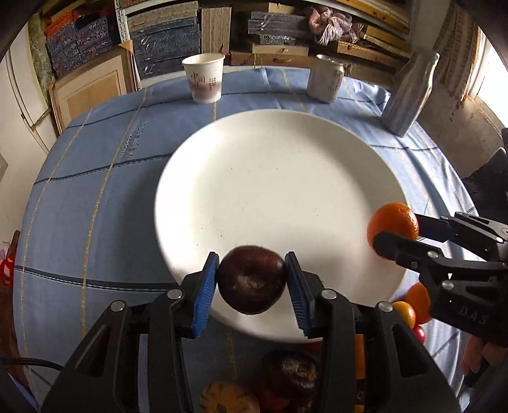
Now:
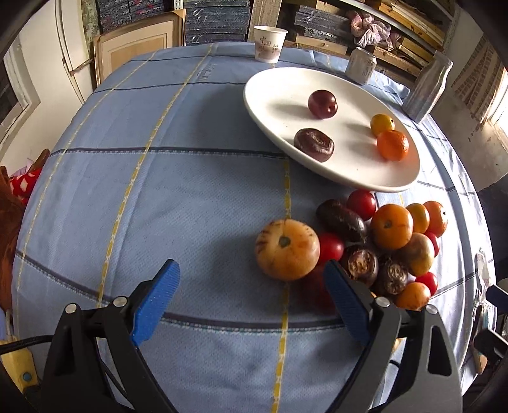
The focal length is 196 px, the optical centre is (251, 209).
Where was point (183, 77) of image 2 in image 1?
[110, 154]
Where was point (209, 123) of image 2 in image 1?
[133, 240]
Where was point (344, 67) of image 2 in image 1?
[305, 83]
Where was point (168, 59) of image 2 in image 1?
[102, 121]
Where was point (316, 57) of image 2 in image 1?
[270, 76]
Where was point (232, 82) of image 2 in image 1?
[160, 154]
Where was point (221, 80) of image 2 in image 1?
[148, 152]
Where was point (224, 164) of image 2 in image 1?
hidden
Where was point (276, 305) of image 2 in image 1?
out of view
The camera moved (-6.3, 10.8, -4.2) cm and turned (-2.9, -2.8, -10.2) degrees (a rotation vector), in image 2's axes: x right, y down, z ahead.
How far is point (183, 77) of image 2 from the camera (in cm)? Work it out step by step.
Same point in image 1: (110, 154)
Lens distortion: too large to triangulate
Depth ≈ 28.4 cm
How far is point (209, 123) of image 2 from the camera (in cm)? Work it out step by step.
Same point in image 1: (133, 240)
Lens distortion: too large to triangulate
Depth ≈ 22.0 cm
